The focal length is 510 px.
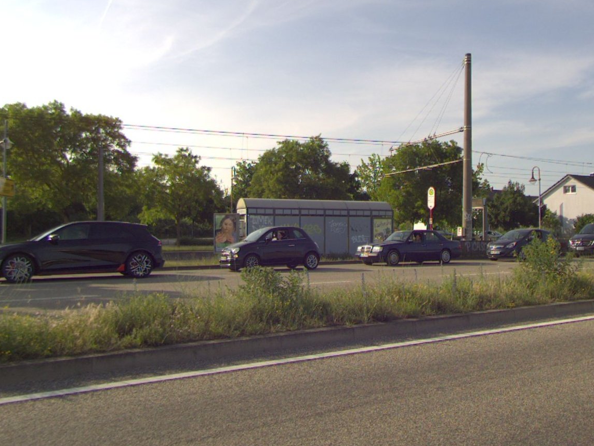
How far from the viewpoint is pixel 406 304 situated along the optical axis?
706 cm

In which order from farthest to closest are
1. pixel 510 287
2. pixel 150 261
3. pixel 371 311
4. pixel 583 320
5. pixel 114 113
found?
1. pixel 114 113
2. pixel 150 261
3. pixel 510 287
4. pixel 583 320
5. pixel 371 311

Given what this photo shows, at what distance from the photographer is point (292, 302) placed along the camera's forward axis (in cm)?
682

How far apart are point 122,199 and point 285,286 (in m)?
32.7

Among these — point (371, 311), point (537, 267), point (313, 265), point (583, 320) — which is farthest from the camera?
point (313, 265)

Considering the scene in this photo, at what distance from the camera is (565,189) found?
76.0m

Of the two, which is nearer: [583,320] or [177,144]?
[583,320]

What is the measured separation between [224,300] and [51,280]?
8401 millimetres

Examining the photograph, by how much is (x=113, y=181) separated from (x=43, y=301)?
30913 millimetres

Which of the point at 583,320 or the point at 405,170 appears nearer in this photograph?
the point at 583,320

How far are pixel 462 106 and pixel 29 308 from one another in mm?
26896

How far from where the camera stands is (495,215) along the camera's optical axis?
59.5m

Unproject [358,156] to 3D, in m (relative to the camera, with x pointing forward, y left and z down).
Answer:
(69.85, -8.48, -8.75)

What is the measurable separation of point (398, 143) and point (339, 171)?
7200 millimetres

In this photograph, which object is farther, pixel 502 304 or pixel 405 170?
pixel 405 170

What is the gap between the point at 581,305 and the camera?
28.0 feet

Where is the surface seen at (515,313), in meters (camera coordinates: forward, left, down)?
(7.88, -3.36, 1.33)

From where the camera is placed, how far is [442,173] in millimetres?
43898

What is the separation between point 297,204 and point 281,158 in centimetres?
1553

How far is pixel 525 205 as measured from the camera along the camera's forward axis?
193ft

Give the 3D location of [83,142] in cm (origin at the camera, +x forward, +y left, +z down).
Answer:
(3490, 1453, -529)

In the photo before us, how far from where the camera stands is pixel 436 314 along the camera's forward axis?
7.03m

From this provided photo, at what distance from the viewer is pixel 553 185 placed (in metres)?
77.6
